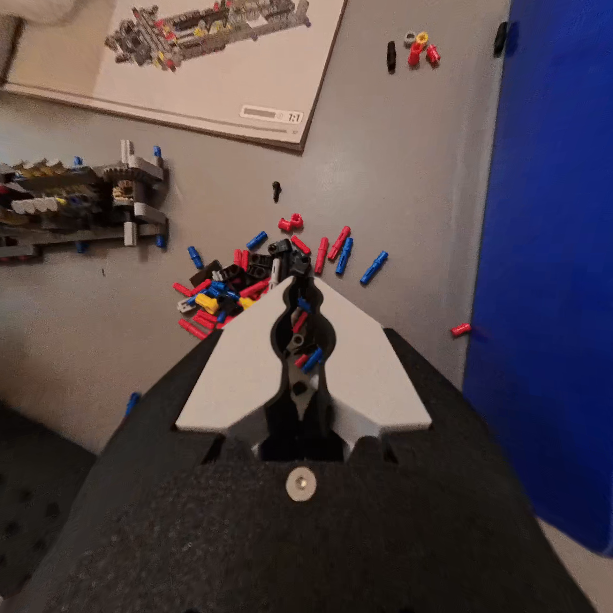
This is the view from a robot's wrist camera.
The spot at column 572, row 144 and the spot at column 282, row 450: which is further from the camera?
Seen from the camera, of the spot at column 572, row 144 and the spot at column 282, row 450 the further one is the spot at column 282, row 450.
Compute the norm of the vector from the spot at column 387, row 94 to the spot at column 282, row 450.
The straight-line distance between the spot at column 387, row 94 and the spot at column 282, row 450 is 9.7 inches.
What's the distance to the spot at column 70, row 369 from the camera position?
The distance between the lens and the spot at column 70, row 369 is 7.5 inches.
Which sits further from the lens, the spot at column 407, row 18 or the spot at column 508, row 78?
When the spot at column 508, row 78 and the spot at column 407, row 18 are compared by camera distance, the farther is the spot at column 407, row 18.
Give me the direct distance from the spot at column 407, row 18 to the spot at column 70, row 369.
Taking depth into account, the spot at column 407, row 18 and the spot at column 70, row 369 are 13.5 inches apart.
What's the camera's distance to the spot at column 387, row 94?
The image puts the spot at column 387, row 94 at a depth of 6.8 inches.
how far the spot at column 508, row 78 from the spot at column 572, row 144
From the spot at column 508, row 78 to the spot at column 572, row 144 it is 4.1 inches.
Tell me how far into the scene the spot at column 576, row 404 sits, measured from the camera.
The image puts the spot at column 576, row 404 at a depth of 2.7 inches.
